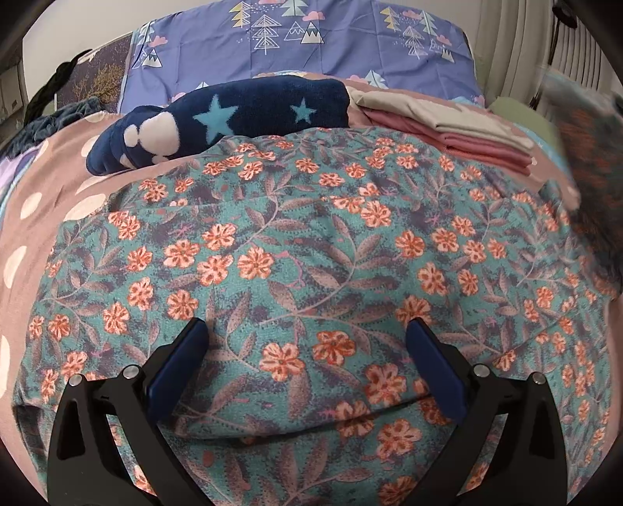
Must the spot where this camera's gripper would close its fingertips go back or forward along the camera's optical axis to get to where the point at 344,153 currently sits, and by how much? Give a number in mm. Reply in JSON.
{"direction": "forward", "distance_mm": 63}

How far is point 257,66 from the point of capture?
2.035 feet

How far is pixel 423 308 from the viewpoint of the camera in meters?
0.11

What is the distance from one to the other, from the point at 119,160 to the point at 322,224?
0.31 metres

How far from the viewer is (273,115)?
21.9cm

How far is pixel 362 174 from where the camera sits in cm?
17.1

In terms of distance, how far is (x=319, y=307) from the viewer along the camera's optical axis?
0.354 ft

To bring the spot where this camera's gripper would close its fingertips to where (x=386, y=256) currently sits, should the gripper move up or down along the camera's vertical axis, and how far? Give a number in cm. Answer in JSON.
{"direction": "up", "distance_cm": 3.2}

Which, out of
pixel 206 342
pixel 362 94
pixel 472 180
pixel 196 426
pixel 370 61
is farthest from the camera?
pixel 370 61

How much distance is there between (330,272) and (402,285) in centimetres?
3.8

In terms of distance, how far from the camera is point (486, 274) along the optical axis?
0.12 metres

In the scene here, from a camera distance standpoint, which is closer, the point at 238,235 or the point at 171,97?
the point at 238,235

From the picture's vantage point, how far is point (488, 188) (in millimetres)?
170

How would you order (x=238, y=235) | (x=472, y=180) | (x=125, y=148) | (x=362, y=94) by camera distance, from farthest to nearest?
(x=362, y=94) > (x=125, y=148) > (x=472, y=180) > (x=238, y=235)

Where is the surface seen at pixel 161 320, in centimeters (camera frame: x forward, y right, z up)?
(9.6, -7.0, -3.3)

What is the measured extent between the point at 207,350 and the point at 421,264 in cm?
11.9

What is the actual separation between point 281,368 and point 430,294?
0.08 metres

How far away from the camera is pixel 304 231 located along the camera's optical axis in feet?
0.44

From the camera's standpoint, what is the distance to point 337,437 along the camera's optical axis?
0.07 metres

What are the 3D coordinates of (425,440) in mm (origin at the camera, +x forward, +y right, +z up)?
(68, 50, -80)

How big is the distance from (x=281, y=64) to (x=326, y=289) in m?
0.84

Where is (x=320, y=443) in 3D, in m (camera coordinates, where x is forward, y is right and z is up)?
(0.070, 0.005, -0.074)

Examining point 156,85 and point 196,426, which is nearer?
point 196,426

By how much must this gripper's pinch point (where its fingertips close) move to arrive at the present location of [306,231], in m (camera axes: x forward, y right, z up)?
(0.005, 0.000, 0.047)

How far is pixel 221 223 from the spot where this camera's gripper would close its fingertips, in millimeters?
73

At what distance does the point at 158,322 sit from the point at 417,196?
0.18 m

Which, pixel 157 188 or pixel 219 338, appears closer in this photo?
pixel 219 338
